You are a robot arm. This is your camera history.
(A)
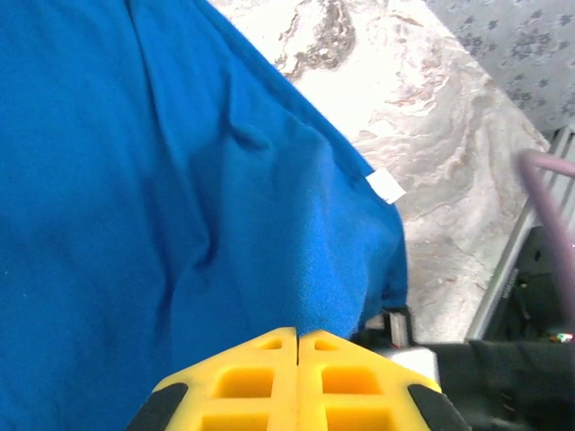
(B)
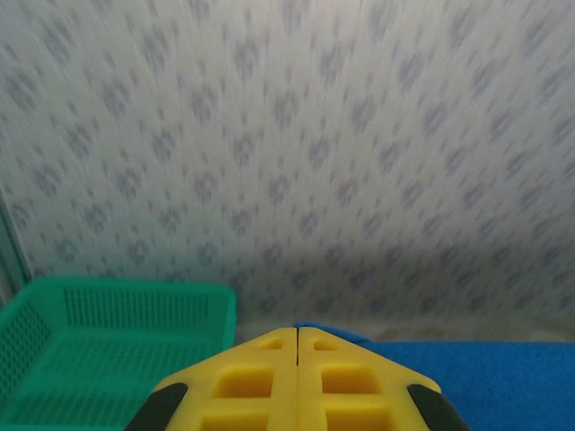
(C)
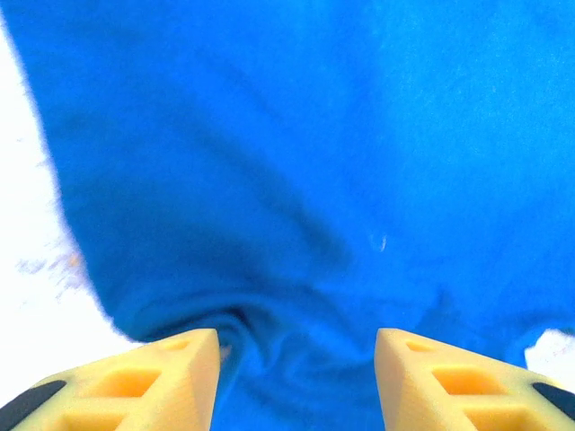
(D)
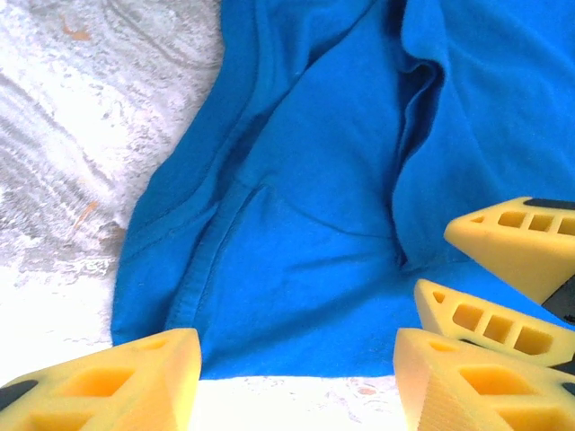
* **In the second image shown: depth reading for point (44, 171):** 51 cm
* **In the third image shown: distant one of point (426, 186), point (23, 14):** Point (426, 186)
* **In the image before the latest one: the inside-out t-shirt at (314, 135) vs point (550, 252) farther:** Point (550, 252)
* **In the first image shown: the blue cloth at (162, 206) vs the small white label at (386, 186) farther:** The small white label
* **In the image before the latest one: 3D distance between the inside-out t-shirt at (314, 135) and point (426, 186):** 5 cm
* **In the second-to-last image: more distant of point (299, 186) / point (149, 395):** Point (299, 186)
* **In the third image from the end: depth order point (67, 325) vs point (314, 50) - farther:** Point (67, 325)
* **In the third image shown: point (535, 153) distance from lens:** 17 cm
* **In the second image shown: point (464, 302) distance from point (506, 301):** 10 cm
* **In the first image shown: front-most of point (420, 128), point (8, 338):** Point (8, 338)
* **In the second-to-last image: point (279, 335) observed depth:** 13 cm
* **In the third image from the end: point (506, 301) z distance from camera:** 78 cm
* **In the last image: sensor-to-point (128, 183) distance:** 14 cm
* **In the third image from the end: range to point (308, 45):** 47 cm
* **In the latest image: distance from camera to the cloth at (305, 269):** 18 cm
